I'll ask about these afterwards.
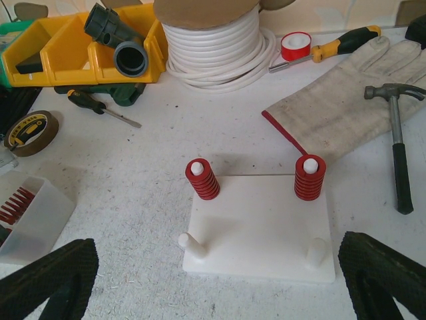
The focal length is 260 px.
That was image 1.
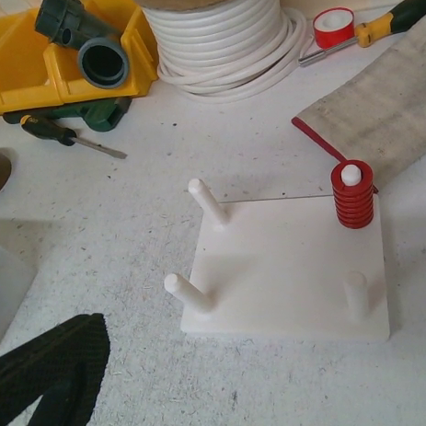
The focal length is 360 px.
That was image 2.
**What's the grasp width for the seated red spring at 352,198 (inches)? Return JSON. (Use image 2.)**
{"answer_in": 1.1}

